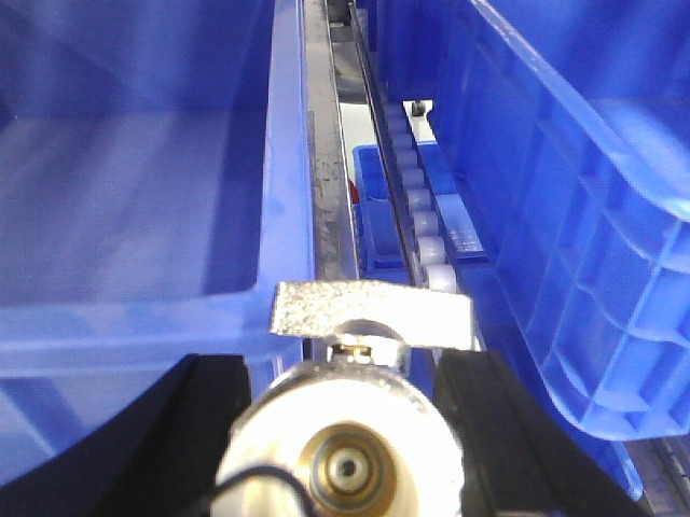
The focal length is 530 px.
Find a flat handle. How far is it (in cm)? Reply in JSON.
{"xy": [372, 315], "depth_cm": 12.2}
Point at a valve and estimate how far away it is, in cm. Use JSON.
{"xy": [345, 469], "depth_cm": 8.8}
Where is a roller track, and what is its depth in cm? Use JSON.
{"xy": [415, 210], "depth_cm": 49.6}
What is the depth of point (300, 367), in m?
0.099
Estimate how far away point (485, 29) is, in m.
0.389
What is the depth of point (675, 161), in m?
0.523
